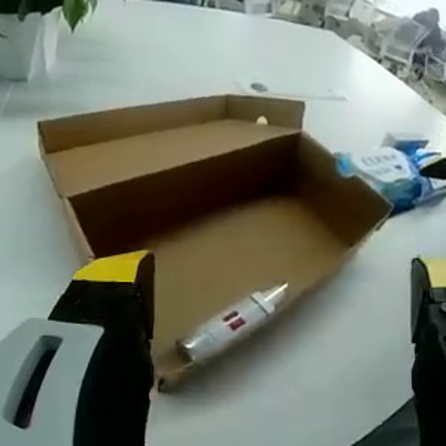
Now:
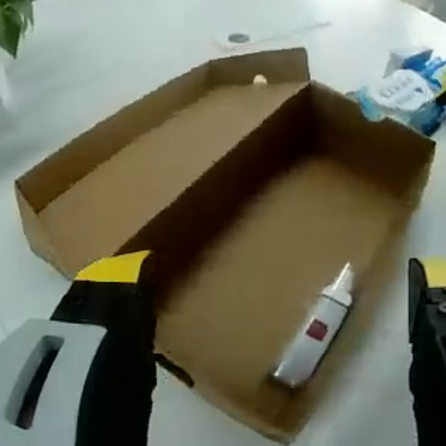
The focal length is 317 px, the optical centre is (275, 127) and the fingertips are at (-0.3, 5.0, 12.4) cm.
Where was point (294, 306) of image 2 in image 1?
[223, 299]
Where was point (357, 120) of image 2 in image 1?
[330, 171]
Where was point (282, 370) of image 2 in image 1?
[192, 344]
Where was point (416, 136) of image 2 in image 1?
[377, 196]
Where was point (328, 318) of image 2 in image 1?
[248, 317]
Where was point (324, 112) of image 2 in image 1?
[305, 159]
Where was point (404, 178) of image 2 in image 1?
[358, 232]
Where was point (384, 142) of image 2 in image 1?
[347, 196]
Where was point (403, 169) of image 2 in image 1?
[358, 223]
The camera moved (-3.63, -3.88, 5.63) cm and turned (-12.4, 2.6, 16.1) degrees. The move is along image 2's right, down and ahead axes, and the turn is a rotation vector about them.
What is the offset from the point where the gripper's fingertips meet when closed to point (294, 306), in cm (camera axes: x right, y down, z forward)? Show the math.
Same point in image 1: (223, 299)
Lens distortion: large, but it mostly cancels out here
Without the rotation = (223, 299) rotated by (12.4, -2.6, -16.1) degrees = (250, 228)
Shift in y = 228 - 306 = -78 px
Pixels from centre = 228 - 127 = 101 px
Depth = (focal length × move down - pixels from centre × move ahead) / shift = (317 × (-3.88) - 101 × 5.63) / (-78) = (-1229.96 - 568.63) / (-78) = -1798.59 / (-78) = 23.1 cm
Right of the camera ≈ 1.5 cm
Down from the camera ≈ 14.9 cm
From the fingertips = (right, down, depth) - fingertips = (1.5, 14.9, 23.1) - (-0.3, 5.0, 12.4) = (1.8, 9.9, 10.7) cm
Would closing now pinch that exact spot? no
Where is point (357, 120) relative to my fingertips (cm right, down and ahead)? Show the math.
Same point in image 1: (330, 171)
Lens distortion: small
Without the rotation = (330, 171) rotated by (12.4, -2.6, -16.1) degrees = (316, 88)
Shift in x = 316 - 357 = -41 px
Pixels from centre = 316 - 275 = 41 px
Depth = (focal length × move right - pixels from centre × move ahead) / shift = (317 × (-3.63) - 41 × 5.63) / (-41) = (-1150.71 - 230.83) / (-41) = -1381.54 / (-41) = 33.7 cm
Right of the camera ≈ 8.9 cm
Down from the camera ≈ -0.8 cm
From the fingertips = (right, down, depth) - fingertips = (8.9, -0.8, 33.7) - (-0.3, 5.0, 12.4) = (9.2, -5.8, 21.3) cm
Would closing now pinch that exact spot? no
